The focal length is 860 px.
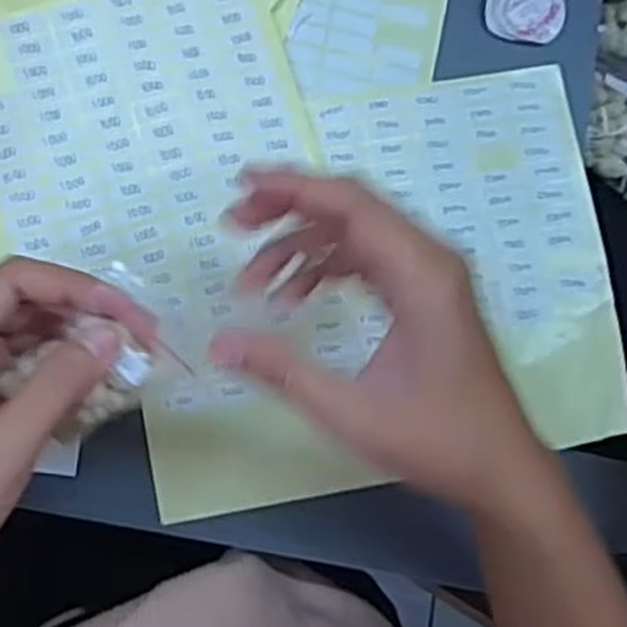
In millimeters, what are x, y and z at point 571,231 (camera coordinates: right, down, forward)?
(108, -37, 402)

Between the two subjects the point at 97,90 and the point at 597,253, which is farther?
the point at 597,253

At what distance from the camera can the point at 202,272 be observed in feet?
1.17

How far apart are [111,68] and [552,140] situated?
19.7cm

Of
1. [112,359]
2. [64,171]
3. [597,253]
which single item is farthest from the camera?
[597,253]

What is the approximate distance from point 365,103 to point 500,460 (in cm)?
16.7

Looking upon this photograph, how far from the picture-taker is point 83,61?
0.34 meters

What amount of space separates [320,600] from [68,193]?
205 mm

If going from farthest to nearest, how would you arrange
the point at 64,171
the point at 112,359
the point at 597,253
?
the point at 597,253, the point at 64,171, the point at 112,359

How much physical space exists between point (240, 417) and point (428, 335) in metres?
0.11

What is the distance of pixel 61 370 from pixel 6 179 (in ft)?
0.39

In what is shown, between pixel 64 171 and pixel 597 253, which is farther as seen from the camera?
pixel 597 253

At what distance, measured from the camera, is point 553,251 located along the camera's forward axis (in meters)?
0.40

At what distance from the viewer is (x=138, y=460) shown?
34.7cm

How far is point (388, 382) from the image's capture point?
0.934 feet

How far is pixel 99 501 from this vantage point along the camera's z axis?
341mm

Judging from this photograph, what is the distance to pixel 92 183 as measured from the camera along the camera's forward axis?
1.132 ft

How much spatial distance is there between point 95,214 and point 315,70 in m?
0.12

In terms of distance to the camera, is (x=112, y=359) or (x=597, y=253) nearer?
(x=112, y=359)

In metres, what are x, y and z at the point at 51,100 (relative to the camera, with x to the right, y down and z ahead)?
(-0.109, -0.089, 0.341)

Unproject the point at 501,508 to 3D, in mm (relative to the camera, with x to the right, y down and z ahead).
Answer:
(56, 61, 295)

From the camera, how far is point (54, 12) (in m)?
0.34

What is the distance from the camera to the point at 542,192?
0.40 meters
